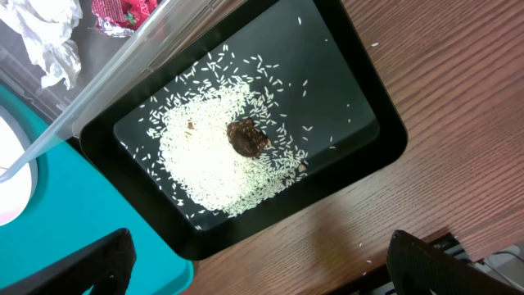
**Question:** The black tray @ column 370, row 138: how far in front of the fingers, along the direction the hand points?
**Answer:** Still 185 mm.

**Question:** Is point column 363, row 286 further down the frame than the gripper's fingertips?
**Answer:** Yes.

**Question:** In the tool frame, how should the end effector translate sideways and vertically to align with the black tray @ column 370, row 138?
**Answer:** Move 115 mm right and 37 mm down.

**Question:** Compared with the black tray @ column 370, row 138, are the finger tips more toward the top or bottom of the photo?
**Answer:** The finger tips are closer to the bottom edge than the black tray @ column 370, row 138.

